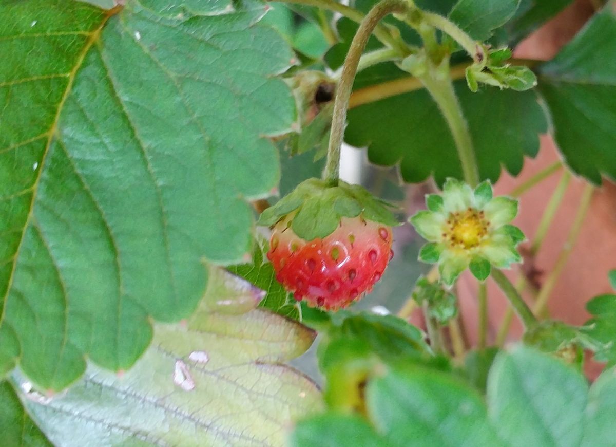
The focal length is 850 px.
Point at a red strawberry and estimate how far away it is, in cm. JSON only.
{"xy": [331, 261], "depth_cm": 12.4}
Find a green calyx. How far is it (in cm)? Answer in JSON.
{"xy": [326, 207], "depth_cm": 12.1}
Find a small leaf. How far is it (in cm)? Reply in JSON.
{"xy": [267, 284], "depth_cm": 13.4}
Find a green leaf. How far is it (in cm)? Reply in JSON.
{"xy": [434, 138], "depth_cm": 17.4}
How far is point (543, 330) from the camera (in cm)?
14.2
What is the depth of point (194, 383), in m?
0.125
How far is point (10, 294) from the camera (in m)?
0.109
